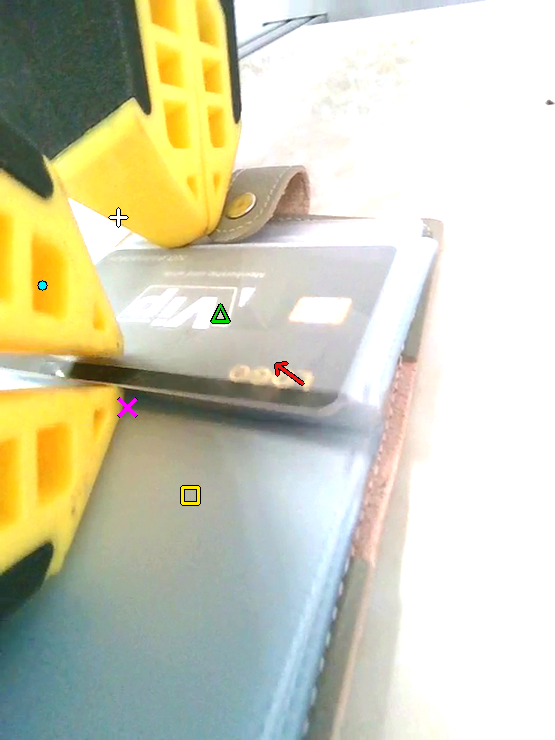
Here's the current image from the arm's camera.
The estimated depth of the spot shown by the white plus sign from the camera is 12 centimeters.
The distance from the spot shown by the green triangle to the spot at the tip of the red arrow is 2 centimeters.
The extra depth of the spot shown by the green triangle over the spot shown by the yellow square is 3 centimeters.
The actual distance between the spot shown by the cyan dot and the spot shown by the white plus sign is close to 5 centimeters.
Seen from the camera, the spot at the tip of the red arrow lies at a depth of 8 centimeters.
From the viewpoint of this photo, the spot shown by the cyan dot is 7 centimeters away.
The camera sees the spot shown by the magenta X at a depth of 9 centimeters.
